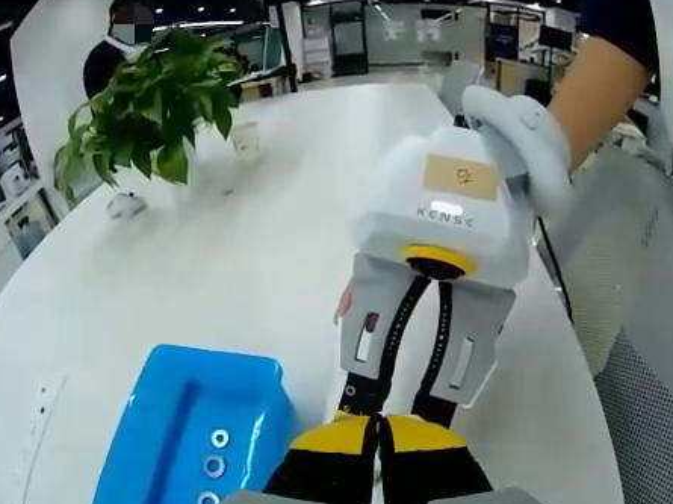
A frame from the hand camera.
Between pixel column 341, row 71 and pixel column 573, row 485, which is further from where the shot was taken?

Pixel column 341, row 71

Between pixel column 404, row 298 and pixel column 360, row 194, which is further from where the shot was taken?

Pixel column 360, row 194

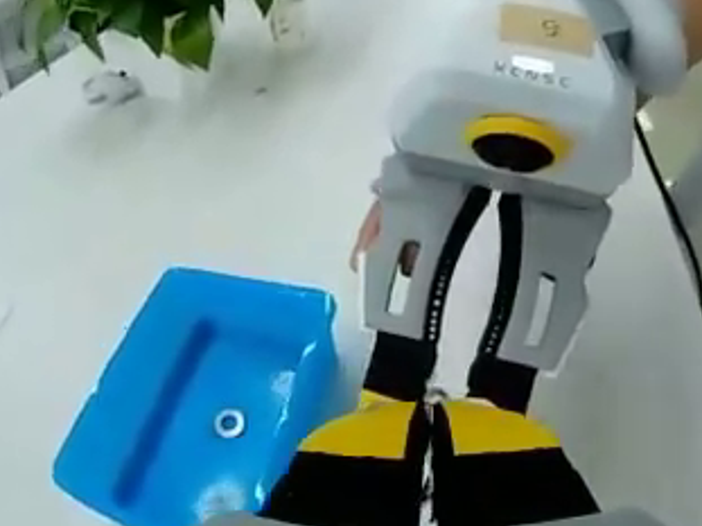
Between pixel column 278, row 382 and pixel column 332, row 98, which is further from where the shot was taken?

Pixel column 332, row 98

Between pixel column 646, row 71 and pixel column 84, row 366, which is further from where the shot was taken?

Pixel column 84, row 366

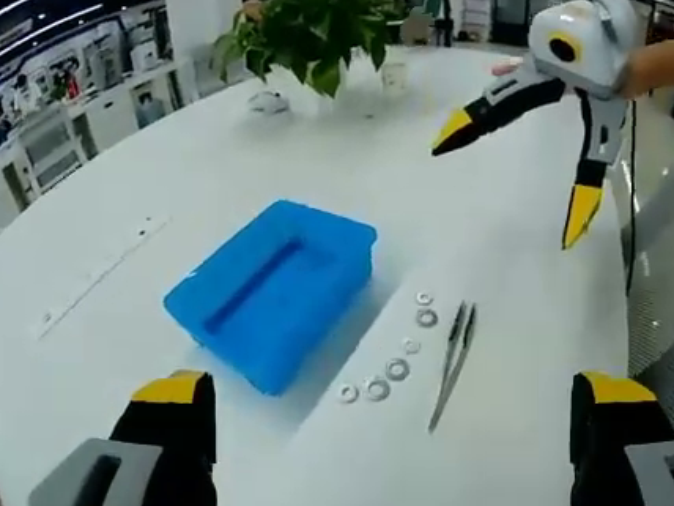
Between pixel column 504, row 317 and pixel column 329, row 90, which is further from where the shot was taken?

Pixel column 329, row 90

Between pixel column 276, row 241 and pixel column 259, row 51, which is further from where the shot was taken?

Pixel column 259, row 51

